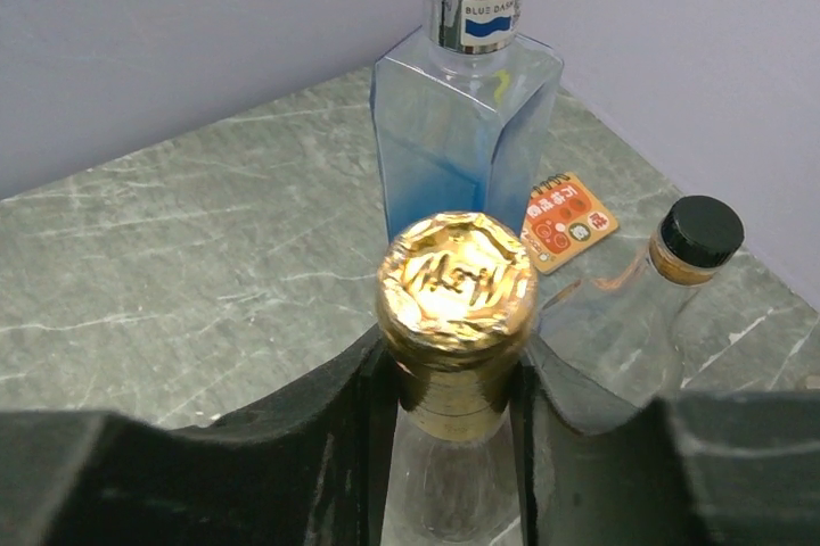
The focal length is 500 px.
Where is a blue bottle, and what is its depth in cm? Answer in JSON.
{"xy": [468, 76], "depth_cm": 17.8}
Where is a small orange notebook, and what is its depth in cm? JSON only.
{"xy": [568, 222], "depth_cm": 49.1}
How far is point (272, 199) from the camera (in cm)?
49.1
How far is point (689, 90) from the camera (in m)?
0.479
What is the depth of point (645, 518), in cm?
4.0
